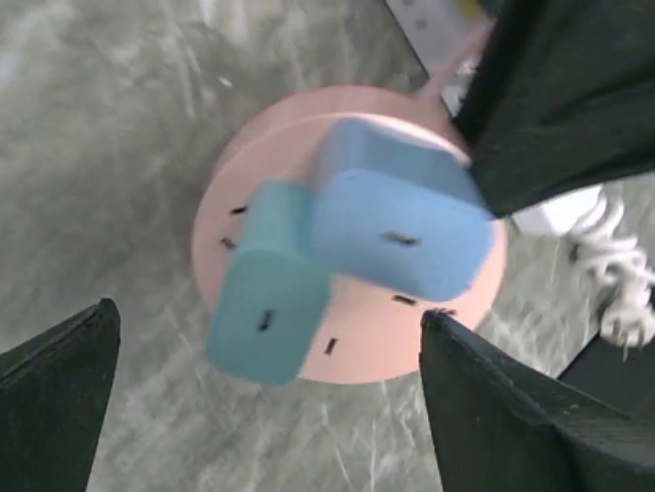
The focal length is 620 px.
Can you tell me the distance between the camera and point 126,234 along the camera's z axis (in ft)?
0.806

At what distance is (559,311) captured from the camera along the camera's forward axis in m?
0.392

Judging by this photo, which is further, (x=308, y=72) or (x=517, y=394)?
(x=308, y=72)

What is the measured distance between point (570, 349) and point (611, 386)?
0.048 m

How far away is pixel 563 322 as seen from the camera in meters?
0.395

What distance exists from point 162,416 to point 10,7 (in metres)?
0.170

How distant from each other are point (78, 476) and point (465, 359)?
0.079m

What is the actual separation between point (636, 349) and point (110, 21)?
38.8 cm

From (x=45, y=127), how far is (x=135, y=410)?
11.8cm

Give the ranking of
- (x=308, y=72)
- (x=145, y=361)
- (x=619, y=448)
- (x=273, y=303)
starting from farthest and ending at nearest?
(x=308, y=72), (x=145, y=361), (x=273, y=303), (x=619, y=448)

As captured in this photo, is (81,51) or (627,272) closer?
(81,51)

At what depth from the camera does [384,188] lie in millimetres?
143

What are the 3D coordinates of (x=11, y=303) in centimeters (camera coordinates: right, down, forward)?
(-11.8, 2.2, 22.4)

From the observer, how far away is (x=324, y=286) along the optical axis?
15.3 centimetres

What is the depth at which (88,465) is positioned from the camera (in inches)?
5.02

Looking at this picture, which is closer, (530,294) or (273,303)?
(273,303)

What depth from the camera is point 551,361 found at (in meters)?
0.390

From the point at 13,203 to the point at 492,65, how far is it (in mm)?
172

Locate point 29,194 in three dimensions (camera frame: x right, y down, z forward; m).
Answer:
(-0.111, -0.019, 0.225)

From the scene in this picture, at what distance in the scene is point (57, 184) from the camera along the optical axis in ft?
0.756

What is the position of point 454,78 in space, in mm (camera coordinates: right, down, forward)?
(58, -77, 291)

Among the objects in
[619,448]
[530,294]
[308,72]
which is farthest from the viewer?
[530,294]

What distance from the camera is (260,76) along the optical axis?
0.274m
